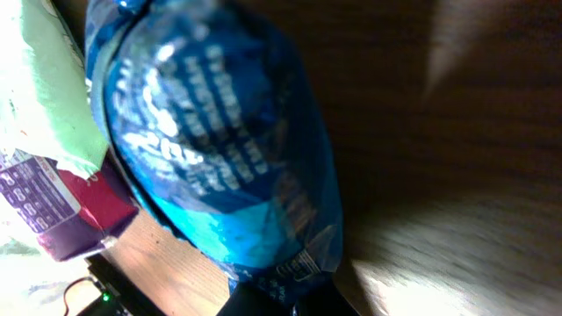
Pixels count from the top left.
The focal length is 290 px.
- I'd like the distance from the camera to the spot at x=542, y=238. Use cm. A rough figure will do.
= 5
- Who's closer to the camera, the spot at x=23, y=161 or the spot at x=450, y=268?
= spot at x=450, y=268
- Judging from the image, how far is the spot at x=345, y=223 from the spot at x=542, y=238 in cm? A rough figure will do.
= 4
